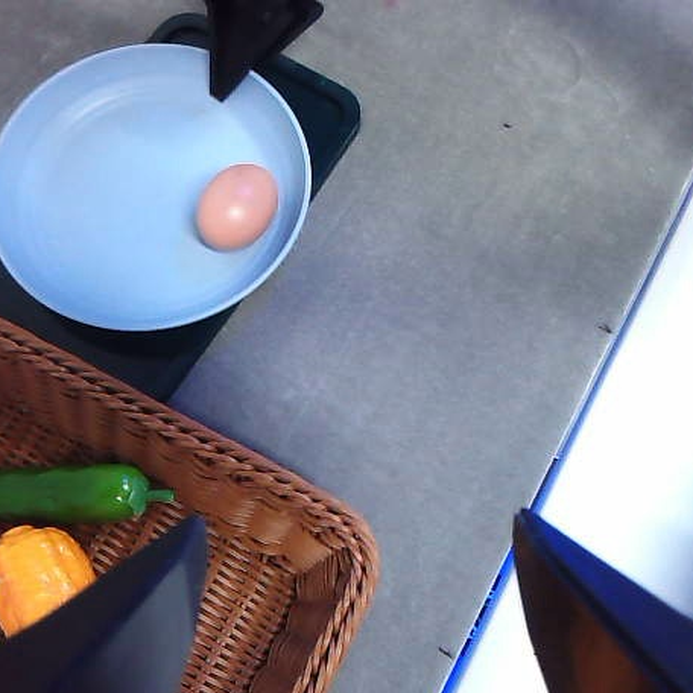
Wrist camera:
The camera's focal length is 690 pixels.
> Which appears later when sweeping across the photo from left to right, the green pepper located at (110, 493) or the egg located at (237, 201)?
the egg
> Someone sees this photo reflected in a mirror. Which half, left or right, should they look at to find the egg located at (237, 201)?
right
